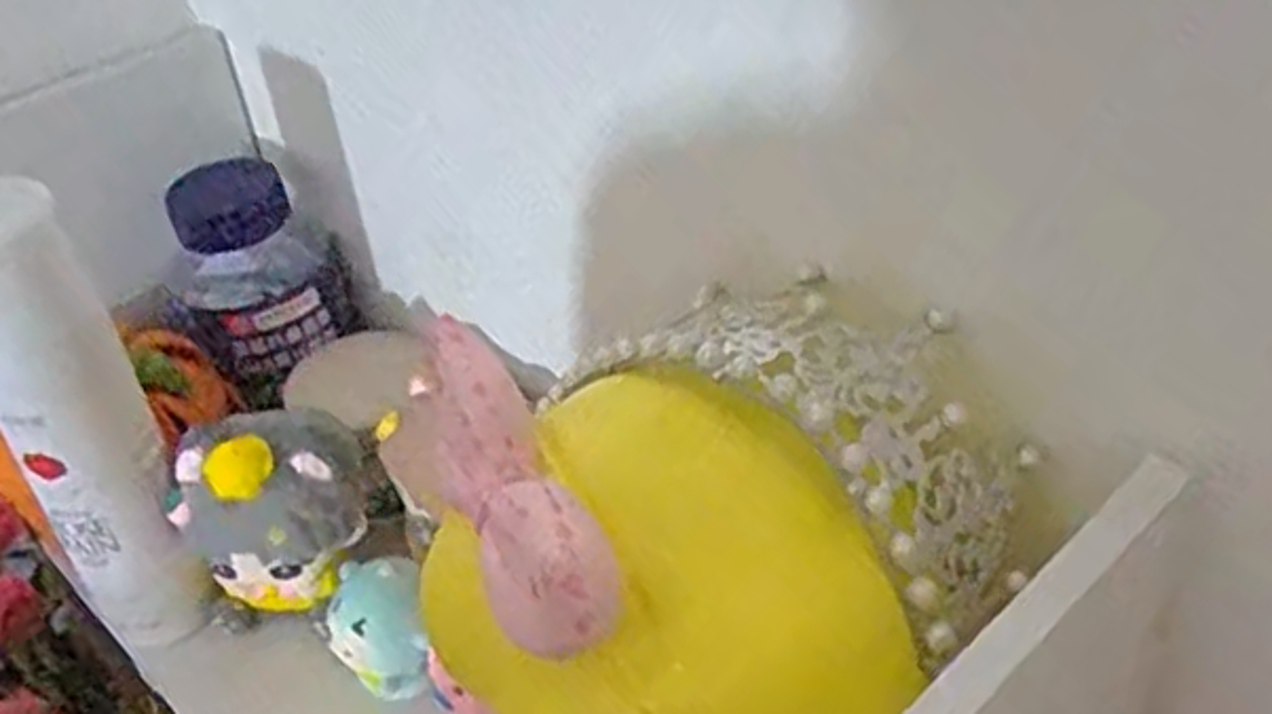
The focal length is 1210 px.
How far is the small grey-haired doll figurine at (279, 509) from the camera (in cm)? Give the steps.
Edges: (271, 409), (271, 611)
Actual size ≈ 7.1 cm
Apparent size = 611 - 409 = 202 px
Distance = focal length × actual size / apparent size = 1210 × 7.1 / 202 = 42.5 cm
